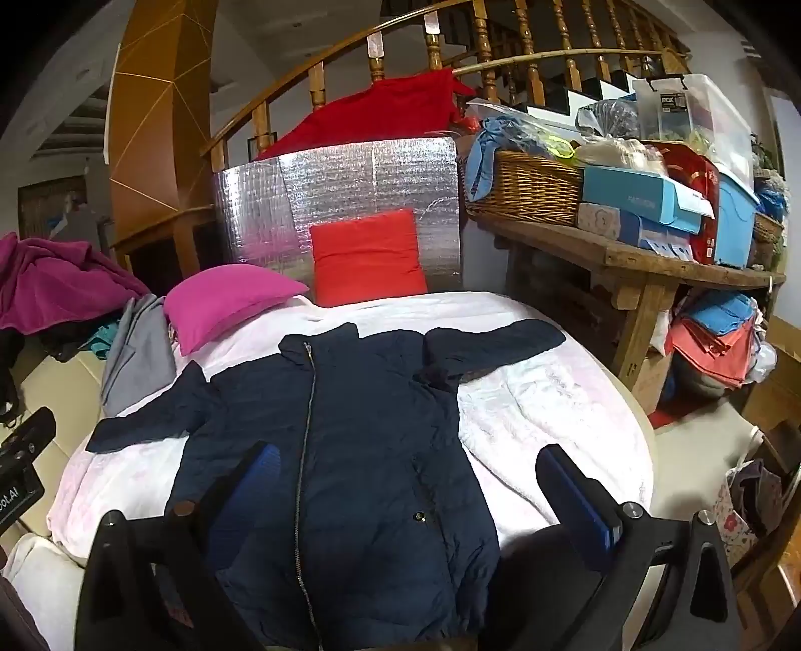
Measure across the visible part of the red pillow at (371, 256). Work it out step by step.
Actual size ≈ 38.1 cm
Endpoints: (315, 265), (417, 250)
Size in the image = √((417 − 315)² + (265 − 250)²) = 103 px
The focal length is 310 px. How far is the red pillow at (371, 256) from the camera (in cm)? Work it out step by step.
Depth = focal length × actual size ÷ size in the image = 310 × 38.1 ÷ 103 = 114.7 cm
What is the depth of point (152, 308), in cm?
71.4
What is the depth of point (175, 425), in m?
0.444
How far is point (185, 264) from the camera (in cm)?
89.8
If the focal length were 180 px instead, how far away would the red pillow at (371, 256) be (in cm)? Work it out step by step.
Depth = focal length × actual size ÷ size in the image = 180 × 38.1 ÷ 103 = 66.6 cm
